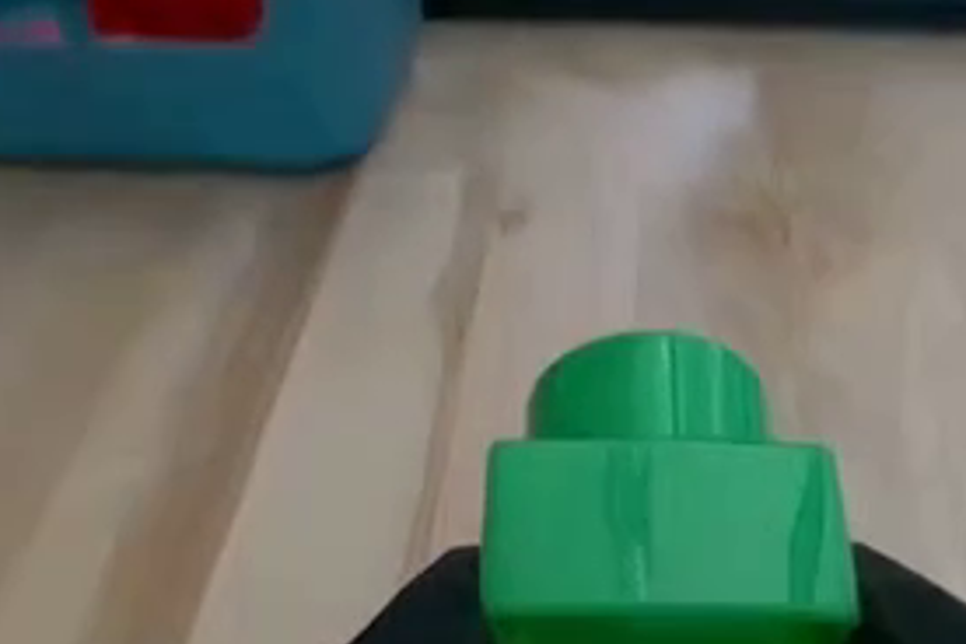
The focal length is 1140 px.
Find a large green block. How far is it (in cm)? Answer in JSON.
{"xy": [663, 537], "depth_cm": 9.1}
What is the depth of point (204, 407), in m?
0.295
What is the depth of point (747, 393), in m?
0.111
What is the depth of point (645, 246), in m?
0.349
